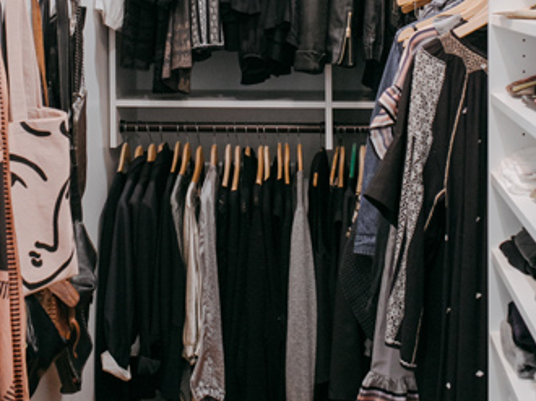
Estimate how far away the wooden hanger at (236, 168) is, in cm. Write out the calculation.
Opposite edges: (238, 145), (234, 191)
Physical span ≈ 14.1 cm
Apparent span = √((238 - 234)² + (191 - 145)²) = 46 px
Focal length ≈ 840 px
Depth = focal length · physical span / apparent span = 840 · 14.1 / 46 = 257.5 cm
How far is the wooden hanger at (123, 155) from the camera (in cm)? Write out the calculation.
Opposite edges: (126, 142), (121, 172)
Physical span ≈ 9.9 cm
Apparent span = √((126 - 121)² + (172 - 142)²) = 30 px
Depth = focal length · physical span / apparent span = 840 · 9.9 / 30 = 277.2 cm
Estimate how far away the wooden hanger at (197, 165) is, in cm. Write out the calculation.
Opposite edges: (201, 146), (196, 184)
Physical span ≈ 12.1 cm
Apparent span = √((201 - 196)² + (184 - 146)²) = 38 px
Depth = focal length · physical span / apparent span = 840 · 12.1 / 38 = 267.5 cm
